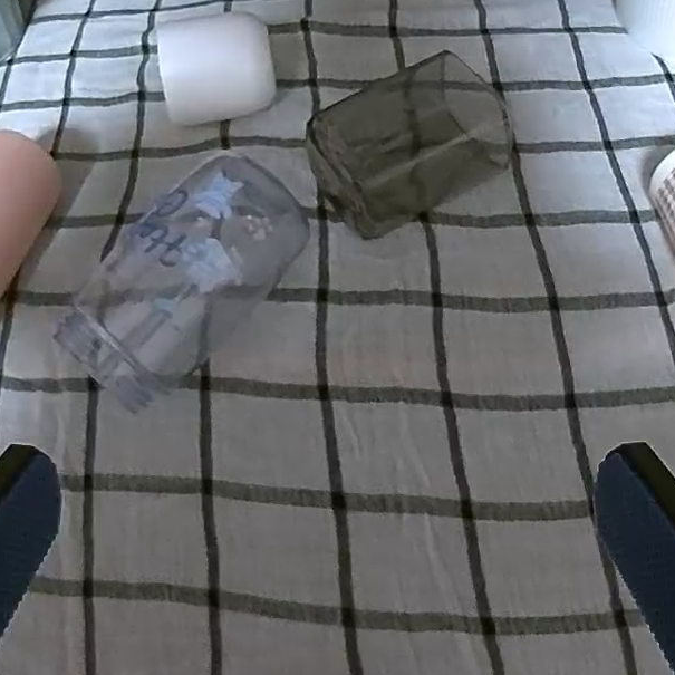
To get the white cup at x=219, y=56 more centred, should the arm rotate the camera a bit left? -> yes
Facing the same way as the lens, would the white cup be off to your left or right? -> left
